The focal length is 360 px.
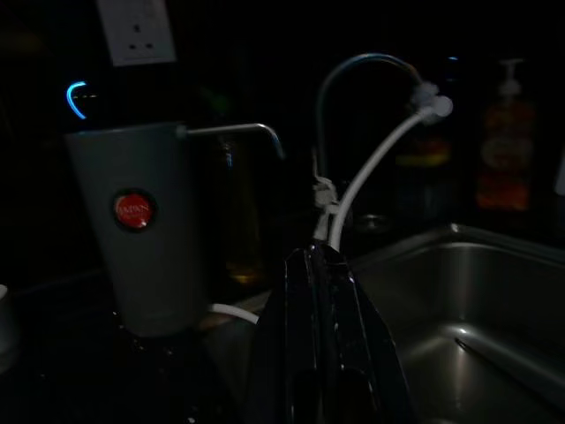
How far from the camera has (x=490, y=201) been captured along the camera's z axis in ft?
2.246

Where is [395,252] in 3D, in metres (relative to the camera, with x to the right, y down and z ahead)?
(0.192, 0.073, 0.621)

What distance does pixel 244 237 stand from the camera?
518mm

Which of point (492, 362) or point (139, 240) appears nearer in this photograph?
point (139, 240)

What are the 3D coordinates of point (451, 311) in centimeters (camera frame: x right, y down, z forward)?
(30.5, 18.6, 65.6)

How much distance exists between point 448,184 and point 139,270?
22.81 inches

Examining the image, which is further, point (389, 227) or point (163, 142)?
point (389, 227)

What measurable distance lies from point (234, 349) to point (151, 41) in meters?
0.413

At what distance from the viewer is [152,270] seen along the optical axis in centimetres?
39.4

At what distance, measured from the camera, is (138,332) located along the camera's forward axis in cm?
42.0

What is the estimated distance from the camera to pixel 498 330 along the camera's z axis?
617mm

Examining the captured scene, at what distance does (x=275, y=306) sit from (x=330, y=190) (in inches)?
19.76

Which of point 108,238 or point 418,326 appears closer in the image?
point 108,238

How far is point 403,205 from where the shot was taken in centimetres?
70.9

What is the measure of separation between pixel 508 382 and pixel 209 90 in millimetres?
638

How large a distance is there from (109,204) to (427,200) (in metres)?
0.554

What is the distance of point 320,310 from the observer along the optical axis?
77 millimetres

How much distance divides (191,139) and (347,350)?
0.361 meters

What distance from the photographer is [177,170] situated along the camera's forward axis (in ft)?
1.270

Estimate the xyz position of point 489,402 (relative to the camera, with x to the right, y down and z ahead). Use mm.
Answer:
(312, 293, 545)

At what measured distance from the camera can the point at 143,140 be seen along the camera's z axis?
359 mm
